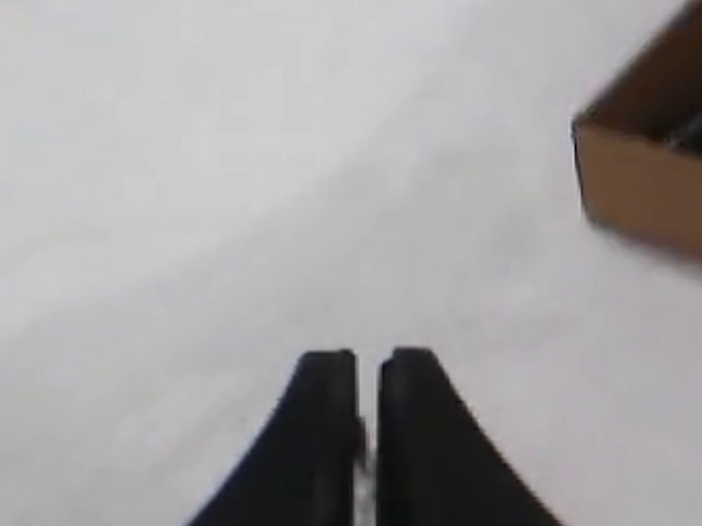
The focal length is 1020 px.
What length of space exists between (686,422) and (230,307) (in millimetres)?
180

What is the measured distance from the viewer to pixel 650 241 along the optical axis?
383 mm

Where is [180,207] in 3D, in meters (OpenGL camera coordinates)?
(-0.079, 0.026, -0.475)

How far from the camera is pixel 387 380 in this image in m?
0.108

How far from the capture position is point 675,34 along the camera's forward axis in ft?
1.294

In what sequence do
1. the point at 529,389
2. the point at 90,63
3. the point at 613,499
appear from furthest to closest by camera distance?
the point at 90,63 > the point at 529,389 > the point at 613,499

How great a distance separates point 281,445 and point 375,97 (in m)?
0.426

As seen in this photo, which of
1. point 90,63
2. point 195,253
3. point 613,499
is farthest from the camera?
point 90,63

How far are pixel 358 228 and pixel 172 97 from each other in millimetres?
168

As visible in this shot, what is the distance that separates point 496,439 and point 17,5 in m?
0.487

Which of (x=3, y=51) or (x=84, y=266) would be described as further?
(x=3, y=51)

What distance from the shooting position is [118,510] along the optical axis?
358 mm

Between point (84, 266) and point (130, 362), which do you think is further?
point (84, 266)

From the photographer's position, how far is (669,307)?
37.1cm

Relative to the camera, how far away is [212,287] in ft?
1.415

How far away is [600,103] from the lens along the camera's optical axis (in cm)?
37.2

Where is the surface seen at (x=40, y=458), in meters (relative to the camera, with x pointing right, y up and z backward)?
(-0.112, -0.070, -0.382)

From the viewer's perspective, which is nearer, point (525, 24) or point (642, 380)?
point (642, 380)

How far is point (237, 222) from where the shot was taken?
0.459 m

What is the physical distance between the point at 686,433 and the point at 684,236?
0.073m

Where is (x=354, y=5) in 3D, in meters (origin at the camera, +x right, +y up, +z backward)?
(0.002, 0.149, -0.579)

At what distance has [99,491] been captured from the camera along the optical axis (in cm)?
36.5

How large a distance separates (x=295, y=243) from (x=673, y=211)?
0.159 m
